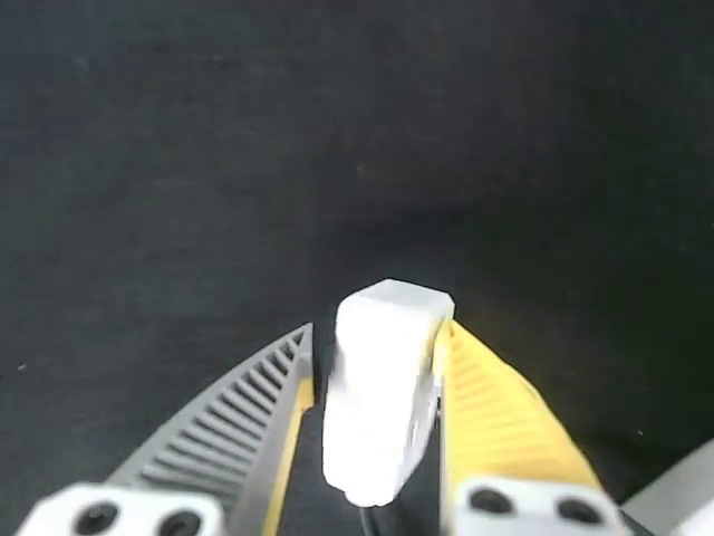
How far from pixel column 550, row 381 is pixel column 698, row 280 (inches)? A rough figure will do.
2
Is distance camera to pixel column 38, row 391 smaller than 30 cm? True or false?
True
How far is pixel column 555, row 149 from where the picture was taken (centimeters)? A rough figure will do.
13
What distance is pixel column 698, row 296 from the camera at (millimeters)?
131
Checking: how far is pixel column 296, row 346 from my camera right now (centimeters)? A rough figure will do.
12
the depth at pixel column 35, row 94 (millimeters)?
133
